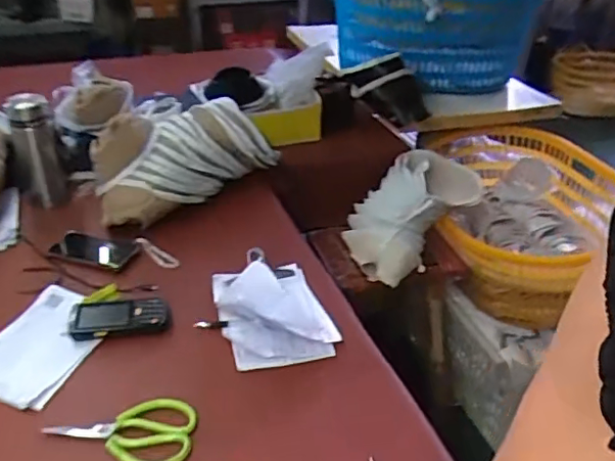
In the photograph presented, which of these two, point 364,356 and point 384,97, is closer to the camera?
point 364,356

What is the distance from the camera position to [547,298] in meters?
1.405

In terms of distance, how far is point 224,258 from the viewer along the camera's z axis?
3.427 feet

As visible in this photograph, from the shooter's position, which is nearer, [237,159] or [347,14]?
[237,159]

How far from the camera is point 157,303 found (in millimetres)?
919

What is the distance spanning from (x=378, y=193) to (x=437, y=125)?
27.0cm

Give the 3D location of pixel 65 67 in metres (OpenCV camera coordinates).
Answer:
(-0.830, -0.558, 1.973)

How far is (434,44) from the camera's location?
147.9cm

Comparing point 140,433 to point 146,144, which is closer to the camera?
point 140,433

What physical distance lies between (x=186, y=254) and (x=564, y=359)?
0.828m

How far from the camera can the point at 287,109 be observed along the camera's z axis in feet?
4.534

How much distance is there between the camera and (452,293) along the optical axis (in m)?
1.435

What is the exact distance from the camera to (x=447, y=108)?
5.232 feet

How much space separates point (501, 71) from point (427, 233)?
532mm

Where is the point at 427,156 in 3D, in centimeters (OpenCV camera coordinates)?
(28.2, -17.3, 138.1)

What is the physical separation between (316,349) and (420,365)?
82.4 cm

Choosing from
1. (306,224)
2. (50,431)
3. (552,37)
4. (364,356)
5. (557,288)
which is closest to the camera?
(50,431)

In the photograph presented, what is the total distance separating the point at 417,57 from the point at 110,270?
37.24 inches

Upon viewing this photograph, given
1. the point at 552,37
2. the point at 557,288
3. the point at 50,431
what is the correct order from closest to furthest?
the point at 50,431 < the point at 557,288 < the point at 552,37

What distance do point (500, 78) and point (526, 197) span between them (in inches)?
13.13

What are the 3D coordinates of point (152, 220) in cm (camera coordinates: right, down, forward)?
(-29.5, -1.9, 110.3)

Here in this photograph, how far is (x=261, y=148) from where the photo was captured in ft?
4.075

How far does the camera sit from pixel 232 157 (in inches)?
46.86
